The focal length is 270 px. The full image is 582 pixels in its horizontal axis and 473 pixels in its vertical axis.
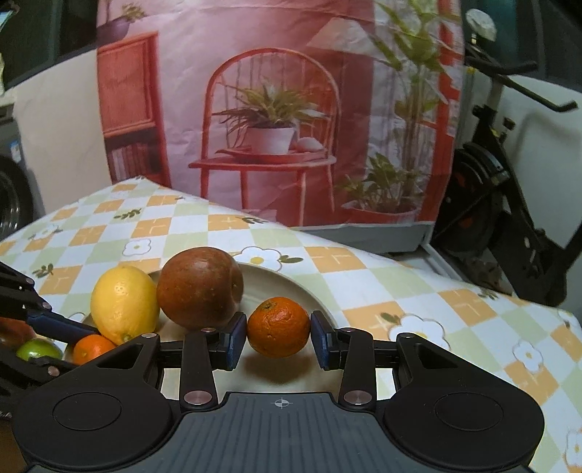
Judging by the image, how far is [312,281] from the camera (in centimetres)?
26.1

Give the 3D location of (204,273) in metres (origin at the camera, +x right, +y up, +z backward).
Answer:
(-0.048, -0.012, -0.172)

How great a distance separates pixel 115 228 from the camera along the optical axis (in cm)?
35.1

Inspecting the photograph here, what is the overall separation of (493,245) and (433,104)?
23.40 inches

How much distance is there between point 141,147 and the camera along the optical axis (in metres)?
0.698

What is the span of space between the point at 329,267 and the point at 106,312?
0.698 feet

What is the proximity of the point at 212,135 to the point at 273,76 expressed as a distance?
0.253 meters

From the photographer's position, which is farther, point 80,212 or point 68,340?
point 80,212

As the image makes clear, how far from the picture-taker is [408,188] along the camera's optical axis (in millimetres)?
925

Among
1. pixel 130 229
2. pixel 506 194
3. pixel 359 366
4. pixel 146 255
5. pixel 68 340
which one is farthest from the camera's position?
pixel 506 194

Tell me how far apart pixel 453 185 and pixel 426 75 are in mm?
479

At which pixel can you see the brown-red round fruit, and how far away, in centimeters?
(200, 287), 16.8 centimeters

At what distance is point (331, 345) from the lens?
0.340 feet

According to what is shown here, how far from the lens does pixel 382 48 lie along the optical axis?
2.074 feet

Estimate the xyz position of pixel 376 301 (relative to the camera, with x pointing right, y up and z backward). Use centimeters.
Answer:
(8.9, -4.3, -23.6)

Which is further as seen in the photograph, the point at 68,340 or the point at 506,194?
the point at 506,194

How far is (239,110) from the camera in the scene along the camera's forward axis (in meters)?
0.705

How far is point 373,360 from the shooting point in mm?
76
